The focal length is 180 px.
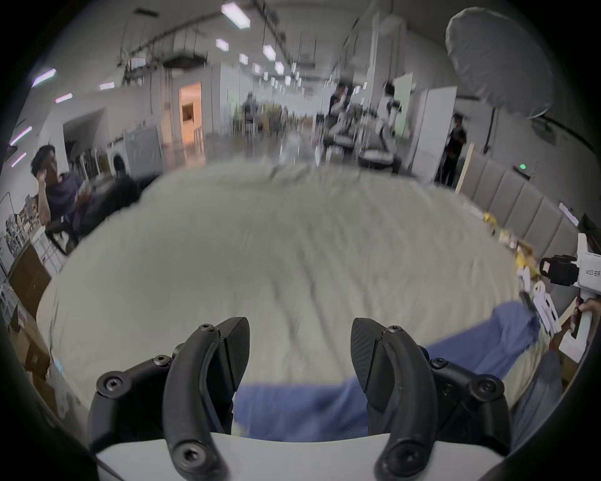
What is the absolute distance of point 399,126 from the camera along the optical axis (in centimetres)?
270.8

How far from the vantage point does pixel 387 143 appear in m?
2.362

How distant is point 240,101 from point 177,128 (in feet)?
8.334

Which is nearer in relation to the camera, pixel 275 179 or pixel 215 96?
pixel 275 179

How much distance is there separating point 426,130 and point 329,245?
3.437 meters

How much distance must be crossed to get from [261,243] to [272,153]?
3.548 m

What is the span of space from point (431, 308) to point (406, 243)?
0.656ft

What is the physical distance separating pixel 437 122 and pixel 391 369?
11.107 ft

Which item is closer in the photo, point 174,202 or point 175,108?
point 174,202

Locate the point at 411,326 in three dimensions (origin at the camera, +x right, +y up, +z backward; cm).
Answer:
(19.2, -14.8, -24.9)

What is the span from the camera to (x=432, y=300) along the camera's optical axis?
0.289 metres

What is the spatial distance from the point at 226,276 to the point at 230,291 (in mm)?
34

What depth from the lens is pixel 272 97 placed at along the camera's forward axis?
4794 mm

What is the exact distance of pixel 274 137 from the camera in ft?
15.944

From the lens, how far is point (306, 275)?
328 millimetres

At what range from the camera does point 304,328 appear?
24.6 cm

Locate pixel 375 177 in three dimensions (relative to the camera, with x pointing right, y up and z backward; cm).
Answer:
(39.6, 33.6, -85.0)

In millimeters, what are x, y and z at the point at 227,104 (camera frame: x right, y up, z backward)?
(-2581, 4829, -4719)

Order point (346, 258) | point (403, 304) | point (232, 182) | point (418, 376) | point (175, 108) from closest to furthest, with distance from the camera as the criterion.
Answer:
1. point (418, 376)
2. point (403, 304)
3. point (346, 258)
4. point (232, 182)
5. point (175, 108)

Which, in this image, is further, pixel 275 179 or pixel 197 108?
pixel 197 108

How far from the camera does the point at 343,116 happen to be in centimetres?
303.4

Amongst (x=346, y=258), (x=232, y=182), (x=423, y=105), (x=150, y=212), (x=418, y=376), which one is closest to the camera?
(x=418, y=376)

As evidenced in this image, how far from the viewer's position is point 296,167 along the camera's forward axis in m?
0.839
